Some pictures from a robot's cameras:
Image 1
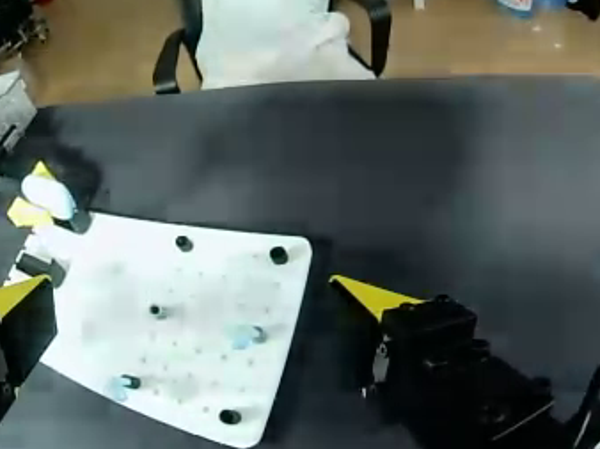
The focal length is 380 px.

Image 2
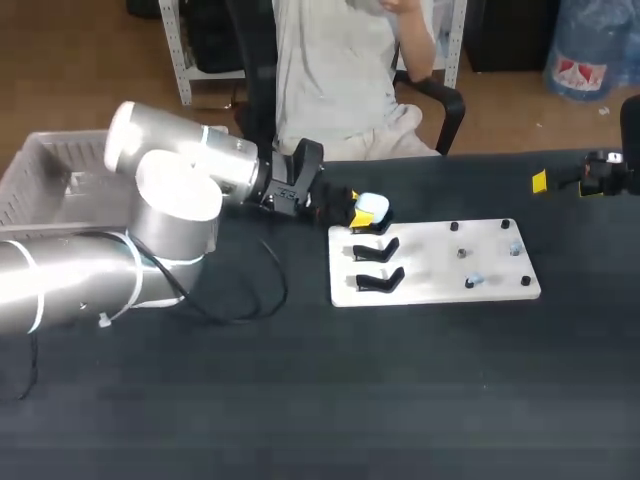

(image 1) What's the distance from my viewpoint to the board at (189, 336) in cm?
26.2

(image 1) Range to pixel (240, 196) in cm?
32.7

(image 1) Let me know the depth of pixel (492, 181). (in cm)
28.6

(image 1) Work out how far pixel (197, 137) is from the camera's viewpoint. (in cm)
37.4

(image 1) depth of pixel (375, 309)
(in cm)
9.0

